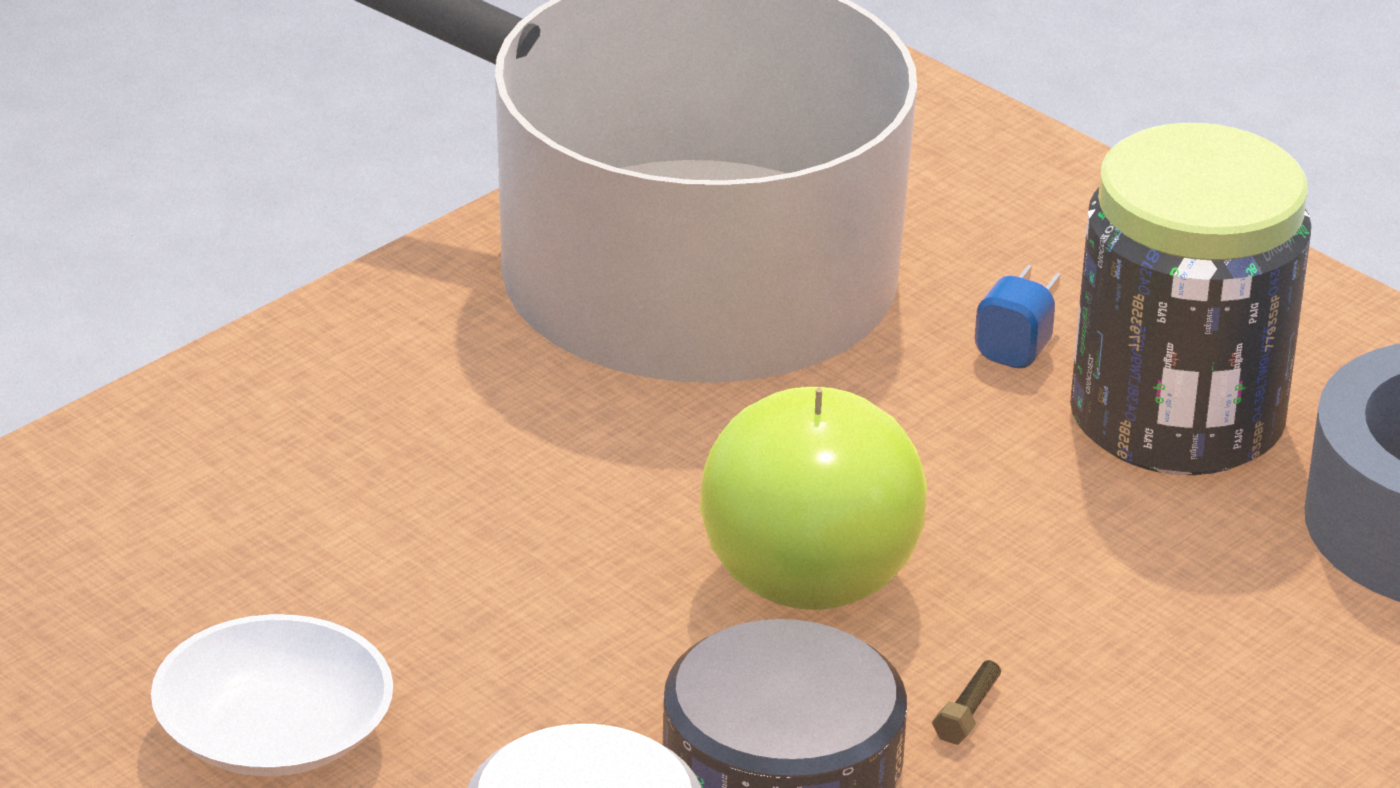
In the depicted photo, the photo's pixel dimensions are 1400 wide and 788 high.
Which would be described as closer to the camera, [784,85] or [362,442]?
[362,442]

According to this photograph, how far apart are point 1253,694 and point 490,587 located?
0.932ft

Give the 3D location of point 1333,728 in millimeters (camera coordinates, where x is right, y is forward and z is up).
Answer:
(228, 1486, -120)

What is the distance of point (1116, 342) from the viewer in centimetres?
158.3

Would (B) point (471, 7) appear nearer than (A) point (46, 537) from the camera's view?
No

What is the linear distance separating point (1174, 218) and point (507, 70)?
0.295 metres

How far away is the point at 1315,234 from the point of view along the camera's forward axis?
11.370ft

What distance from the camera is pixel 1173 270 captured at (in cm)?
155.2

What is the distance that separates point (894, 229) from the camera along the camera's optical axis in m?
1.673

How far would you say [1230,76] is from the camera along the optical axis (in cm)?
367.5

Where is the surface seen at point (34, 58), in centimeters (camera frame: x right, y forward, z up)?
(-58.7, 364.7, 29.6)

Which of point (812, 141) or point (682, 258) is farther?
point (812, 141)

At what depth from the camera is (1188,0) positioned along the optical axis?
3785mm

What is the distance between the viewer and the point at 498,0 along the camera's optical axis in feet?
12.309

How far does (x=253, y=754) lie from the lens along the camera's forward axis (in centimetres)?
145.2

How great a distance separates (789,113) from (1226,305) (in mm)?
272

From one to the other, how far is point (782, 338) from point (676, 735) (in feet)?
0.864
